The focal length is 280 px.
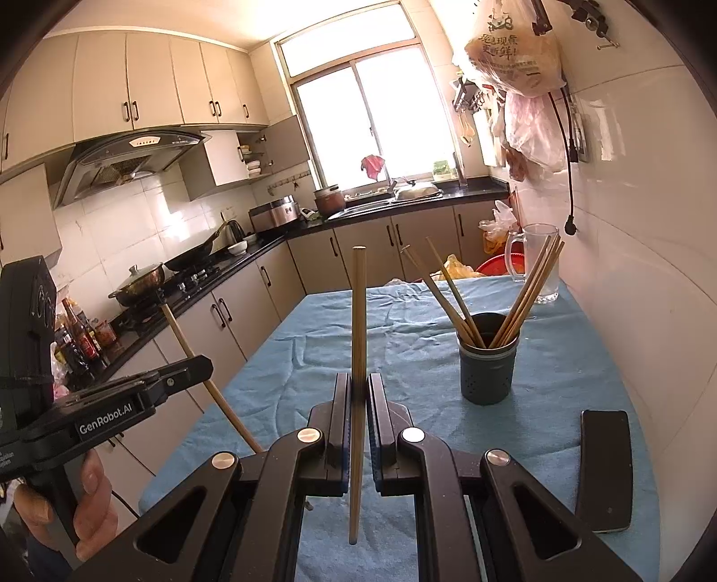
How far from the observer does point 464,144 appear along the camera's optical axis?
1559mm

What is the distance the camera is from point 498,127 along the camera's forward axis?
740mm

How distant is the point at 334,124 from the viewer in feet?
6.142

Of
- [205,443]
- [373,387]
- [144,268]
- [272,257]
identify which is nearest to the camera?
[373,387]

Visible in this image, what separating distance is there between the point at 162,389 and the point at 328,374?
359mm

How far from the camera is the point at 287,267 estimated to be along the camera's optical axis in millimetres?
1791

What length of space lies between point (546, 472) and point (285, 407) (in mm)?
390

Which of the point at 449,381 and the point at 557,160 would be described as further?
the point at 557,160

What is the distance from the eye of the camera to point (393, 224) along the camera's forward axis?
60.95 inches

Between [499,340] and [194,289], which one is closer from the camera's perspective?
[499,340]

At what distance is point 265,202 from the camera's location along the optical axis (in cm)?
227.2

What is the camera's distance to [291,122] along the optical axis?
1.840 m

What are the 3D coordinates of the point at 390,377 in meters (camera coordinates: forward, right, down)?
(0.430, 0.059, 0.109)

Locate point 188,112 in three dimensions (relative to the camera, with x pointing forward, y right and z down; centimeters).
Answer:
(110.6, -98.9, -118.5)

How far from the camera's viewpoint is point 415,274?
167.0cm

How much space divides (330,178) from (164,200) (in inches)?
52.71

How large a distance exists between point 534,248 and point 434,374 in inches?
12.47
